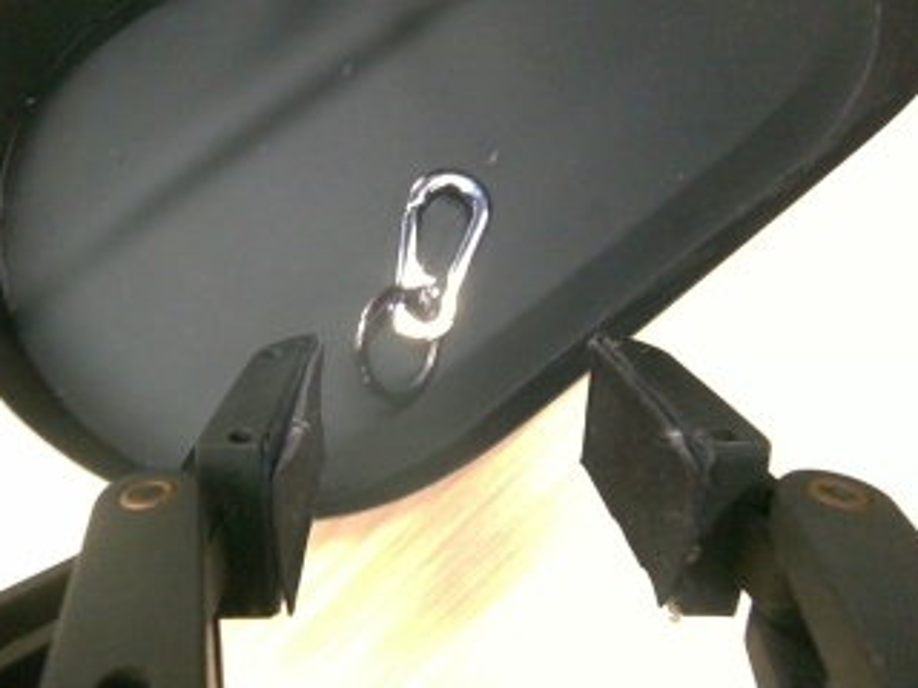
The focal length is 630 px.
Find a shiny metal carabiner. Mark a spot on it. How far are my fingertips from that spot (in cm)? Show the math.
Where the fingertips would meet: at (449, 385), depth ≈ 11.4 cm
Shiny metal carabiner: at (423, 322), depth ≈ 17.1 cm
Forward = object depth − fingertip depth = 17.1 − 11.4 = 5.7 cm
Right of the fingertips ≈ -0.2 cm
Down from the fingertips ≈ -1.3 cm
Distance = √(forward² + right² + down²) = √(5.7² + (-0.2)² + (-1.3)²) = 5.8 cm
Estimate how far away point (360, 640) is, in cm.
16.0
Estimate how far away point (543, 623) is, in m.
0.167
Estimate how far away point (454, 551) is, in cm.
16.6
